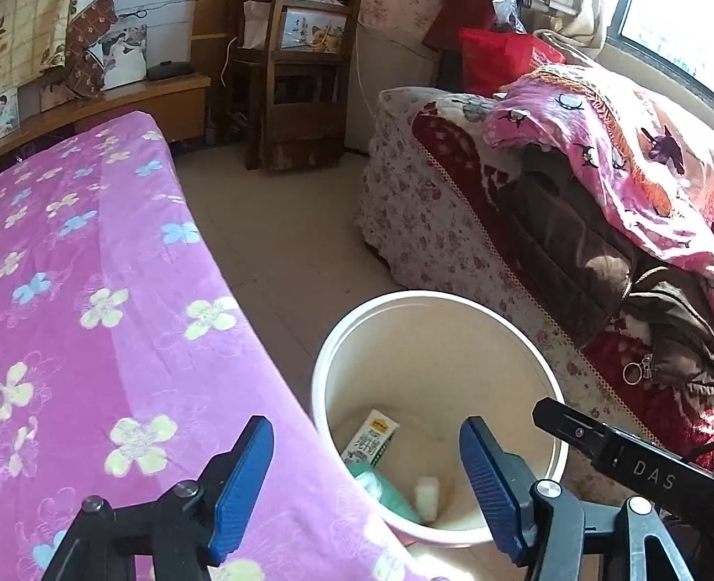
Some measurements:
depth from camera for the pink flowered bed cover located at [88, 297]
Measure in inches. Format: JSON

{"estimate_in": 7.4}

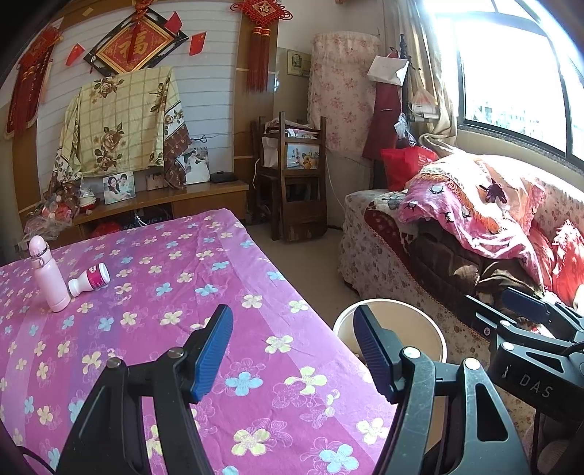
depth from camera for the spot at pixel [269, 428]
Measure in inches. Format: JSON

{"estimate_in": 7.4}

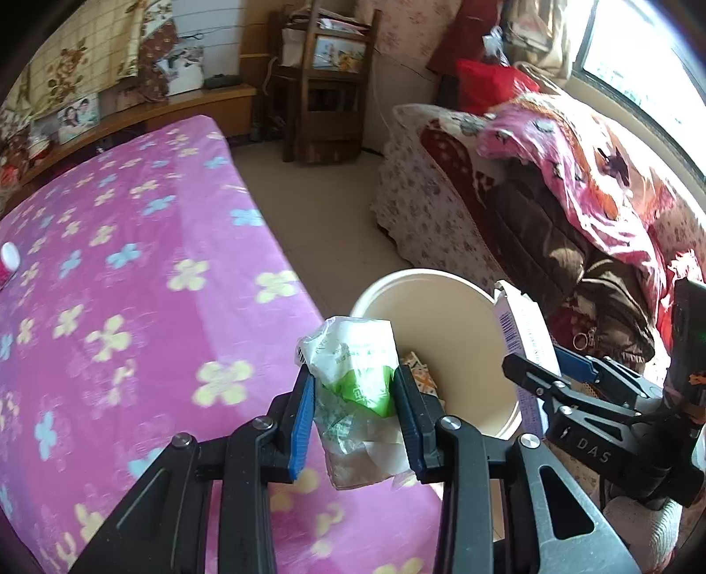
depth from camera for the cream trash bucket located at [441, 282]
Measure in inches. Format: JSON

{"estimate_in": 15.2}

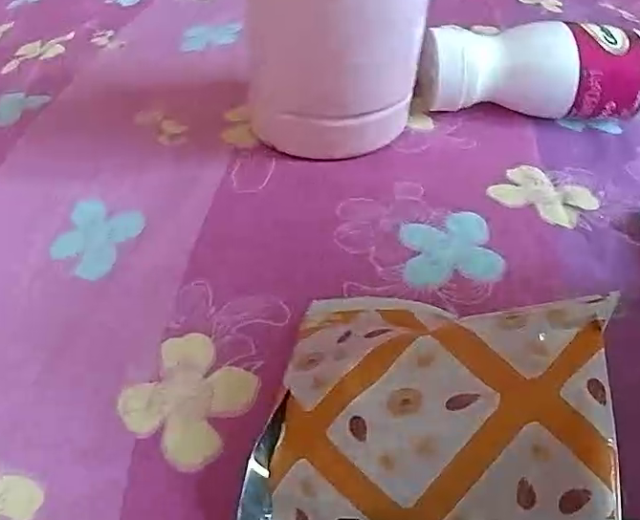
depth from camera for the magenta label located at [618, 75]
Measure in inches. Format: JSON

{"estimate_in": 9.1}

